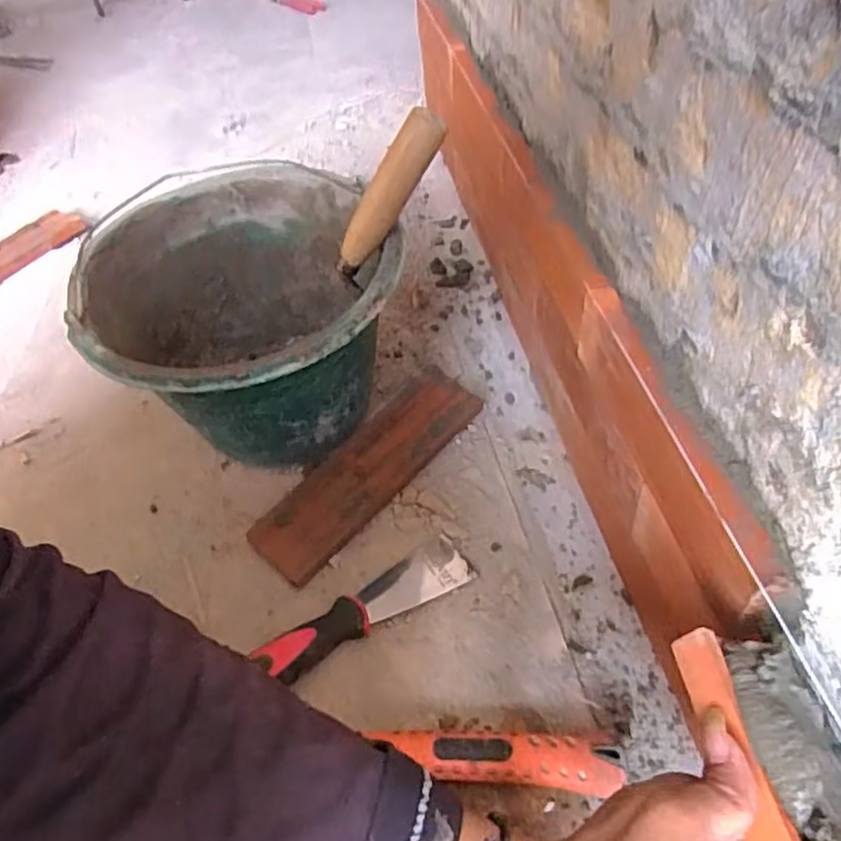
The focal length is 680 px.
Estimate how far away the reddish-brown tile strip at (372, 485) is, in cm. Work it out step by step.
Edge pixels: (268, 564), (457, 381)
Physical span ≈ 23.2 cm
Span in pixels = sqrt((457 - 268)^2 + (564 - 381)^2) = 263 px
Distance = focal length * physical span / span in pixels = 680 * 23.2 / 263 = 60.0 cm
